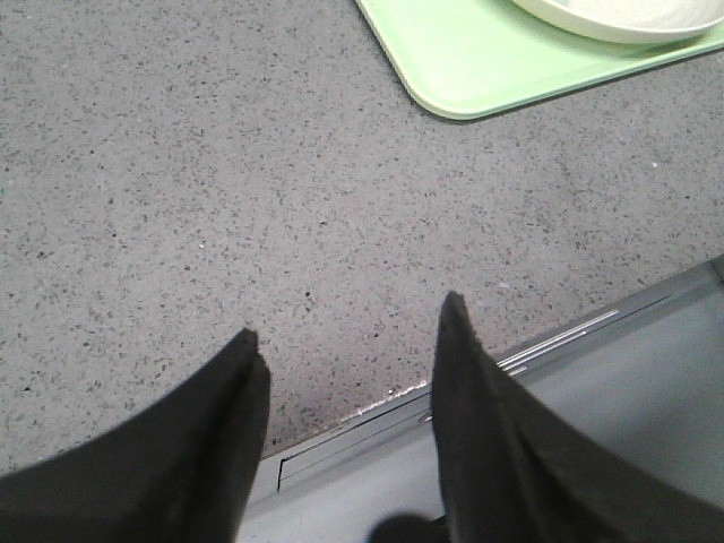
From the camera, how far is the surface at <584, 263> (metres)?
0.309 metres
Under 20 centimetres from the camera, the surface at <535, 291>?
nope
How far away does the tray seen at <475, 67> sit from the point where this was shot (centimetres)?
36.1 centimetres
